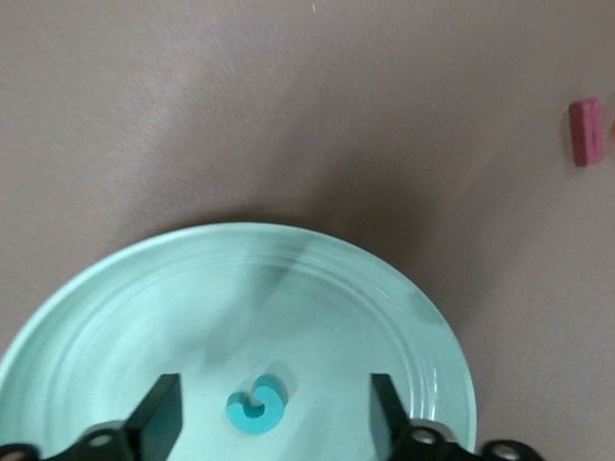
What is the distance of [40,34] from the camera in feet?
0.50

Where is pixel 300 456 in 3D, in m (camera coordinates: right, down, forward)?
(-0.003, 0.106, 0.195)

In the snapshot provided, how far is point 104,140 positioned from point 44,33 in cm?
4.3

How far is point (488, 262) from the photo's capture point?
0.19 meters

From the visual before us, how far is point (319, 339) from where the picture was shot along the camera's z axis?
18.4 centimetres

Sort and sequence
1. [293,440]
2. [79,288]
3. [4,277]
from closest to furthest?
[79,288] → [4,277] → [293,440]

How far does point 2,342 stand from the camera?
17.4 cm

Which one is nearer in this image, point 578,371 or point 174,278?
point 174,278

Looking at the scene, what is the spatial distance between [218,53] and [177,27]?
0.058 feet

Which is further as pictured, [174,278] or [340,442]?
[340,442]

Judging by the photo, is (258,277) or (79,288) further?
(258,277)

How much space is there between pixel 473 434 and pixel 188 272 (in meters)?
0.14

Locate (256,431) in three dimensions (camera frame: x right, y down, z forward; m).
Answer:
(-0.022, 0.087, 0.181)

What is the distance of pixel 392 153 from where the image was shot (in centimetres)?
17.7

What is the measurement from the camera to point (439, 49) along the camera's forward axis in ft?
0.56

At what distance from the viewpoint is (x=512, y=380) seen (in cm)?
20.9

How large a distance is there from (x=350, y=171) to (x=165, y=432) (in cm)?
11.9

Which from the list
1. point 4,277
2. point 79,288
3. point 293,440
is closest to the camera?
point 79,288

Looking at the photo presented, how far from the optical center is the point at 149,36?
157mm

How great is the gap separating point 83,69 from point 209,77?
0.05 meters

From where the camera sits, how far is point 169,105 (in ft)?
0.53

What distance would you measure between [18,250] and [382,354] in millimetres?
159

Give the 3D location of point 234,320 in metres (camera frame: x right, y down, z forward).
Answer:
(-0.031, 0.038, 0.177)
